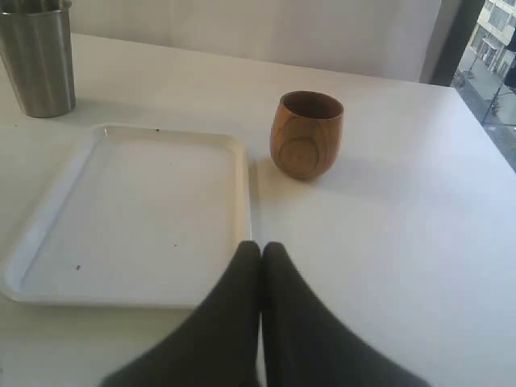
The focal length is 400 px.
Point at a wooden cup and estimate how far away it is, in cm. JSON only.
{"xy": [307, 126], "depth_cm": 39.2}
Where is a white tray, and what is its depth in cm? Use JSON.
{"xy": [140, 223], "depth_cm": 35.3}
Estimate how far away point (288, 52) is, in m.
0.717
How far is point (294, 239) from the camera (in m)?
0.357
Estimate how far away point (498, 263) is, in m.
0.358
